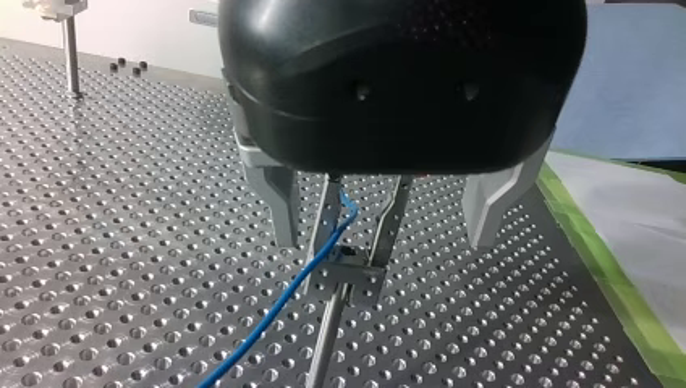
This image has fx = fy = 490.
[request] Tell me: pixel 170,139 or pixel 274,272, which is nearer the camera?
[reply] Pixel 274,272.
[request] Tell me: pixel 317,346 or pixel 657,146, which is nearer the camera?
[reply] Pixel 317,346.
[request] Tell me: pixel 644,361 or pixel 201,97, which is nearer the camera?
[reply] Pixel 644,361.
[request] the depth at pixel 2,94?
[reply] 52.4 centimeters.
